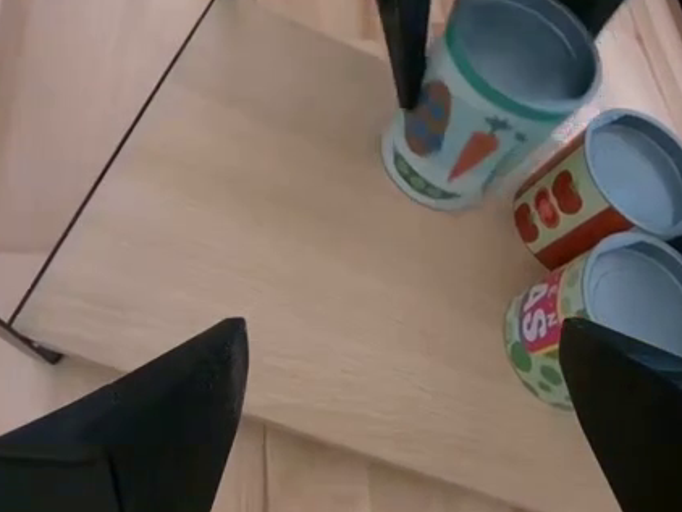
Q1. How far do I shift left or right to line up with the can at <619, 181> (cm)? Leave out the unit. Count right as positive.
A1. +10.2

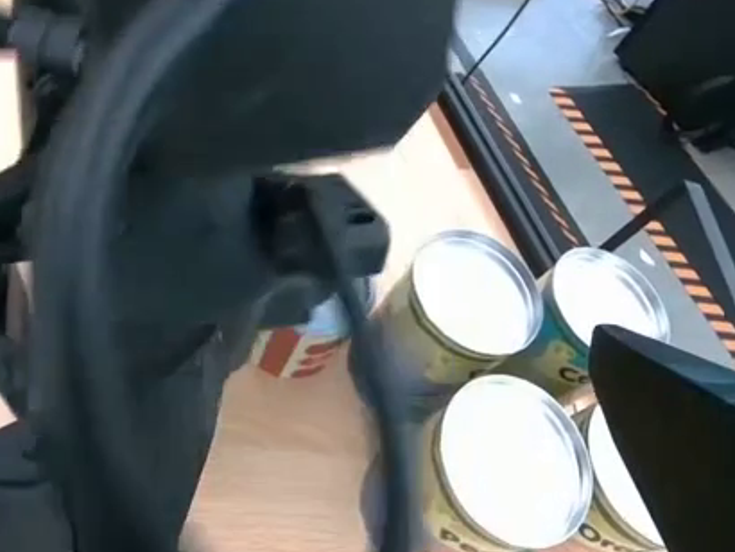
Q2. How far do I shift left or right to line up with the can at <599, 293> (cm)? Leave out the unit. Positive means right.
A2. +11.3

